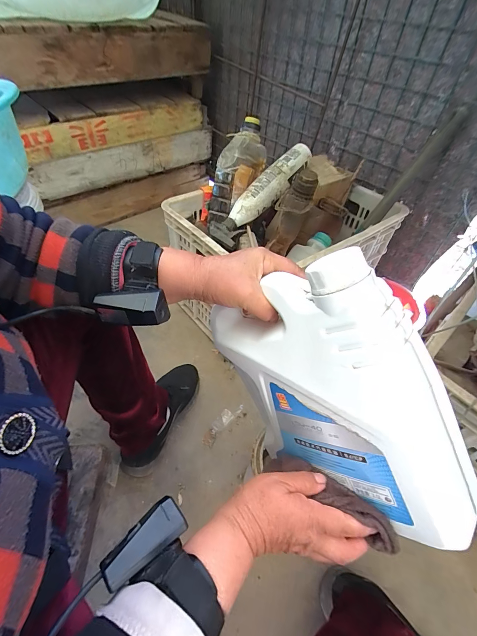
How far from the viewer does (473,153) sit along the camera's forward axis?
2.087ft

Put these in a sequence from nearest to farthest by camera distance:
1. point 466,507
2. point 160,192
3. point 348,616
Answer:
1. point 466,507
2. point 348,616
3. point 160,192

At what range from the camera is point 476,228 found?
0.671m

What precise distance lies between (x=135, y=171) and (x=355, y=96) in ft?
2.299

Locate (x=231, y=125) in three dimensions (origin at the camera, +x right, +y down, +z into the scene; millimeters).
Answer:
(-24, -684, 1048)

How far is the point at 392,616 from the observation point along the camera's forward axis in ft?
1.217

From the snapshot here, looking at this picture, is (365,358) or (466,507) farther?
(466,507)

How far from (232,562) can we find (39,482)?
166mm

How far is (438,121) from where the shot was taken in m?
0.658

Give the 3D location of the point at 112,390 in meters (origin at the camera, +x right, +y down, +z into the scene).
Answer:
(-0.202, 0.117, 0.475)

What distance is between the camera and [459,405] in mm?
419

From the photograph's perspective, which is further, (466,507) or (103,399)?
(103,399)

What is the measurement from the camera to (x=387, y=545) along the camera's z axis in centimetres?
28.1

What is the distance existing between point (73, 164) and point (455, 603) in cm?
131.6

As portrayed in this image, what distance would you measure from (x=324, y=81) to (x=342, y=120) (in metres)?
0.113

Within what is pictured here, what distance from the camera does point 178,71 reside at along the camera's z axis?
0.881m

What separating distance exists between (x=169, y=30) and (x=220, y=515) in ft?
4.173

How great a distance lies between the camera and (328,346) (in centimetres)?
24.8

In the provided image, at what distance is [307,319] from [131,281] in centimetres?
17.9

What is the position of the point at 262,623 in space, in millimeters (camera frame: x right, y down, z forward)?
(36, 452, 438)

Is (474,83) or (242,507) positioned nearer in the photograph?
(242,507)

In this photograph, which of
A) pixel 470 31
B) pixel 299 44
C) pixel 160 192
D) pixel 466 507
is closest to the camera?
pixel 466 507

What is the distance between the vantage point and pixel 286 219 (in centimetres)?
62.3
